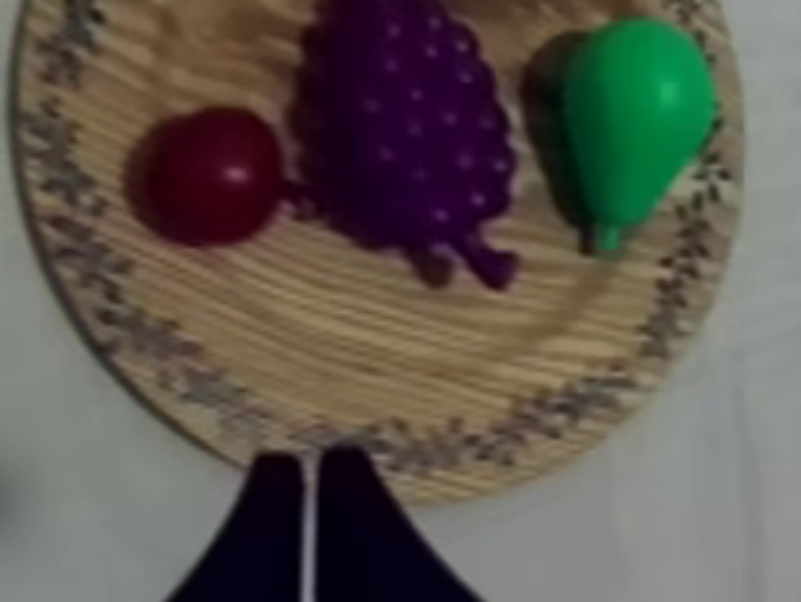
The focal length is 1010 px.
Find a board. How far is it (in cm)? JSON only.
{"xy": [167, 35], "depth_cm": 38.5}
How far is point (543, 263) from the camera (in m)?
0.42
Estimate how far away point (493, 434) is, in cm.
40.2
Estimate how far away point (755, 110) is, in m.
0.46
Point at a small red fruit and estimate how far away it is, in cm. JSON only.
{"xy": [211, 175], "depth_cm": 34.5}
